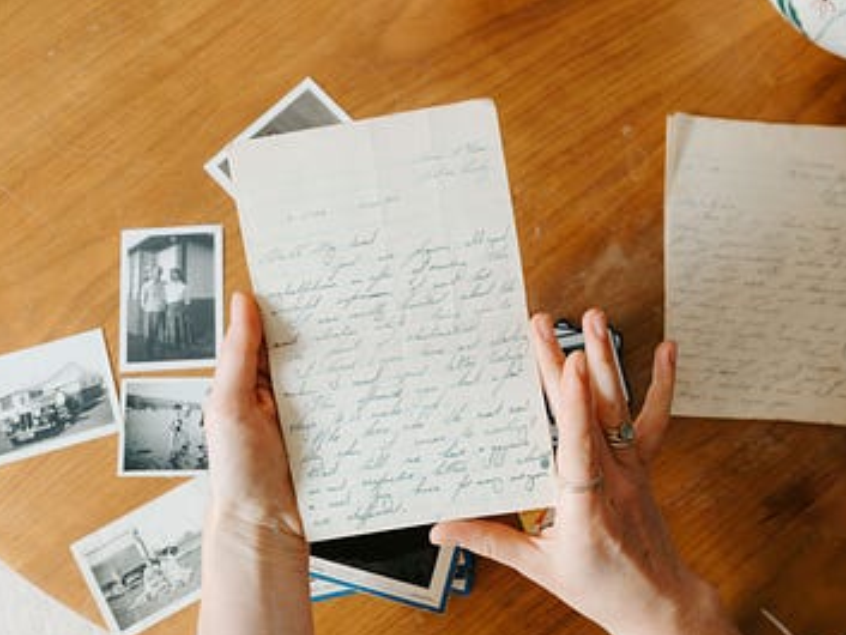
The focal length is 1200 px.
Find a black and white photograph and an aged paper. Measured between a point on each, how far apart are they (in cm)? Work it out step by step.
Black and white photograph: at (39, 398), depth ≈ 76.2 cm
Aged paper: at (394, 317), depth ≈ 69.8 cm
Offset in the image plane ≈ 23.1 cm
Depth offset = 76.2 − 69.8 = 6.4 cm
Total distance = √(offset in the image plane² + depth offset²) = √(23.1² + 6.4²) = 24.0 cm
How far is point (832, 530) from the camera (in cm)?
74.1
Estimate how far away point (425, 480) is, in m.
0.690
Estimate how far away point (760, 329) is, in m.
0.762
